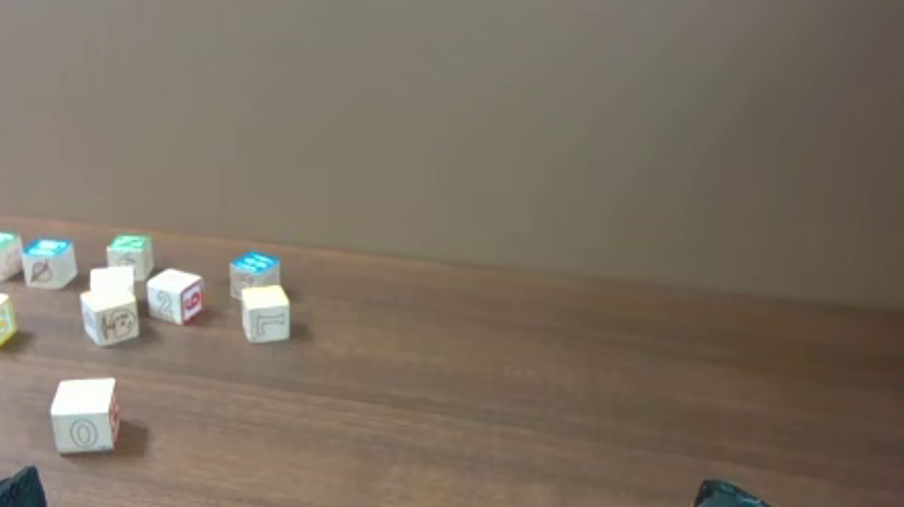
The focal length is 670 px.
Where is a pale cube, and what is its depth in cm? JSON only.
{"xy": [83, 411], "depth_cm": 35.9}
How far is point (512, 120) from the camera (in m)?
0.577
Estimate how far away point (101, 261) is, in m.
0.598
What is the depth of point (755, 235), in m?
0.587
